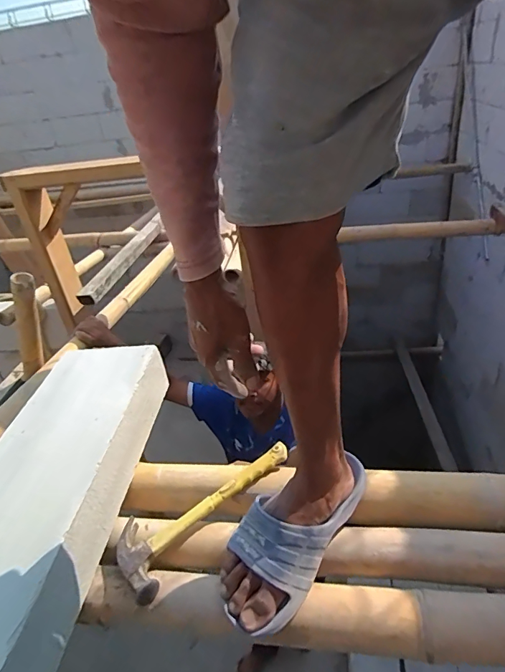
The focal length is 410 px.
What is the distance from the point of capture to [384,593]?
492 millimetres

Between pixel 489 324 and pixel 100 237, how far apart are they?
210.3 cm

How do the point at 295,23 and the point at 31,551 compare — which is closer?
the point at 295,23

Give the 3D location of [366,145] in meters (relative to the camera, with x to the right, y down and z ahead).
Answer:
(0.089, -0.149, 0.320)

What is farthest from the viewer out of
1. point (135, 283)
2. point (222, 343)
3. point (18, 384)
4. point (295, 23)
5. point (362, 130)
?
point (135, 283)

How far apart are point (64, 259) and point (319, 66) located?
59.83 inches

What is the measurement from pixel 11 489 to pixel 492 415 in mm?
2342

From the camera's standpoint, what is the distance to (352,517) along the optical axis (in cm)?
57.6

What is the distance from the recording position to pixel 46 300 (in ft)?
5.415

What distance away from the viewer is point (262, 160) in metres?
0.288

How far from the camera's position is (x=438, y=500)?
0.575 meters

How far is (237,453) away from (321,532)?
0.870 meters

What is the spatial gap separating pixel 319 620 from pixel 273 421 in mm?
832

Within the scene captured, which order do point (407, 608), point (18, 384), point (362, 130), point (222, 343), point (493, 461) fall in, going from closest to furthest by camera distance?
point (362, 130)
point (222, 343)
point (407, 608)
point (18, 384)
point (493, 461)

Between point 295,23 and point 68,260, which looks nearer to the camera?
point 295,23

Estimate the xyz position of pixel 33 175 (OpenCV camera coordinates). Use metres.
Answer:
(-0.734, -0.540, 1.381)

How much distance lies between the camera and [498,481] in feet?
1.891

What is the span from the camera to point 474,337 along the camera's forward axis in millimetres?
2462

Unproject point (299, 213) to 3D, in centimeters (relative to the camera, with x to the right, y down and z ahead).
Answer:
(3.5, -9.2, 30.9)

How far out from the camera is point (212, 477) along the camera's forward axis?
65.3cm

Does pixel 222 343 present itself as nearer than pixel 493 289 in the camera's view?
Yes

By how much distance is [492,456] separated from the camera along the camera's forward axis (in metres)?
2.181

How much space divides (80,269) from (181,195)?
1.709m
